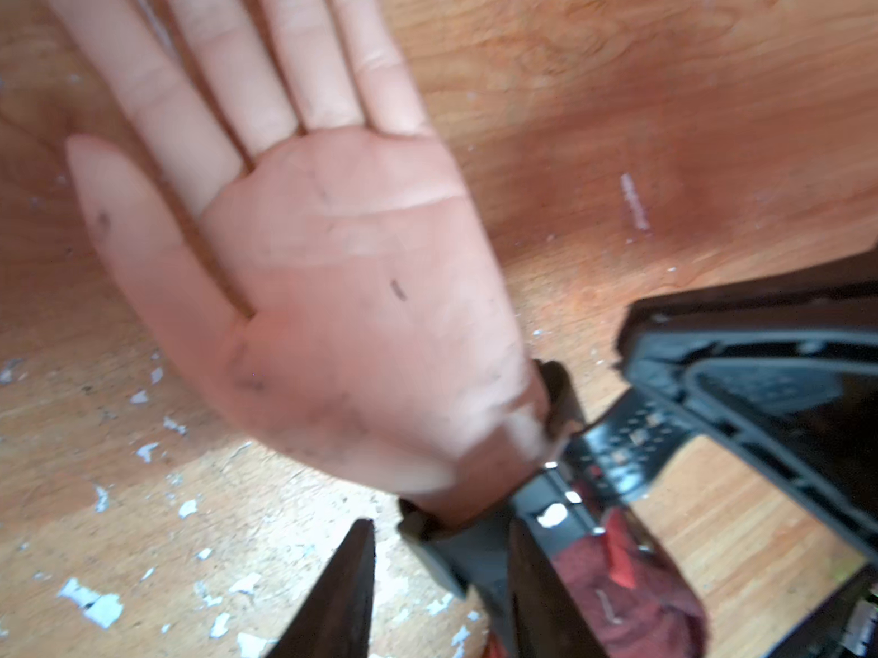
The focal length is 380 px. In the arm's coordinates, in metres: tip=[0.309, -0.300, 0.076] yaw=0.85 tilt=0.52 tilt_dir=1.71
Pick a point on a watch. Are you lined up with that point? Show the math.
Watch: at (459, 552)
Where the gripper would land: (420, 507)
Offset right in the image ≈ 0.009 m
Offset up in the image ≈ -0.010 m
Image right, in the arm's axes = (cos(yaw), sin(yaw)) = (cos(0.85), sin(0.85)) = (0.660, 0.751)
Image up, in the arm's axes = (-sin(yaw), cos(yaw)) = (-0.751, 0.660)
Move = offset right × image right + offset up × image up = 0.009 × (0.660, 0.751) + (-0.010) × (-0.751, 0.660) = (0.013, 0.000) m
New position = tip + move = (0.309, -0.300) + (0.013, 0.000) = (0.322, -0.300) m
Distance to move = √(0.013² + 0.000²) = 0.013 m
Lined up (within 0.02 m)? 0.013 < 0.02, so yes
